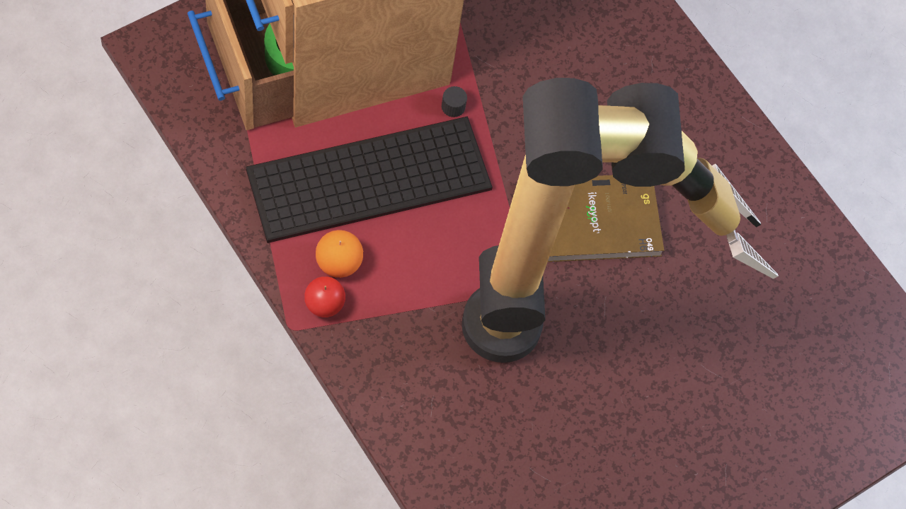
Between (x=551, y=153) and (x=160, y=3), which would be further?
(x=160, y=3)

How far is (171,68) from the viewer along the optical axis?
9.319 feet

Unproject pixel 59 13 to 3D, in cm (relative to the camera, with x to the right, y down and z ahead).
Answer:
(-84.2, -51.5, 384.9)

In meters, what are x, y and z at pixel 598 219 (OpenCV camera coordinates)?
(0.223, -0.054, 2.766)

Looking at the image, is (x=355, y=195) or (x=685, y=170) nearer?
(x=685, y=170)

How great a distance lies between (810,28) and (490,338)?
1654 millimetres

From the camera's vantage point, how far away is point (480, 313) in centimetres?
255.1

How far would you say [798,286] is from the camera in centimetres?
276.9

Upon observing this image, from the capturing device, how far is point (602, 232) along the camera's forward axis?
9.046 ft

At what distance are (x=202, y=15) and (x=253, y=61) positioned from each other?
0.115 meters

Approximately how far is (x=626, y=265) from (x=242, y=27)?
72.0 centimetres

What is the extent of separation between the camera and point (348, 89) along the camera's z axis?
9.071ft

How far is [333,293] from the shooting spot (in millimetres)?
2640

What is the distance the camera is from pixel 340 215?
273.6 cm

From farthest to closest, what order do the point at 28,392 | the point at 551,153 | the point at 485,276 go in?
1. the point at 28,392
2. the point at 485,276
3. the point at 551,153

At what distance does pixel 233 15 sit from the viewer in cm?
285.7

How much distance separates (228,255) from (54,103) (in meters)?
0.506
